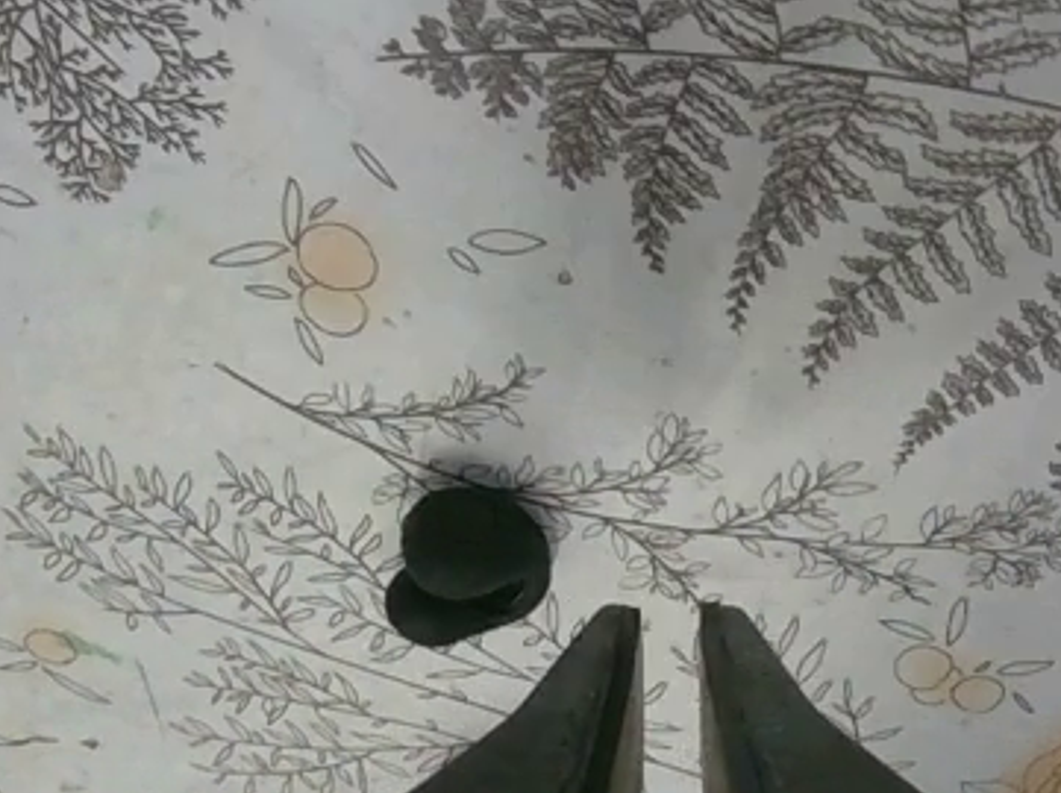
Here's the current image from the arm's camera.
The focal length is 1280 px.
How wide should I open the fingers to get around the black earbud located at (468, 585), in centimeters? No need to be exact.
2
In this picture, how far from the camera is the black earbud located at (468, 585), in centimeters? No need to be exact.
18
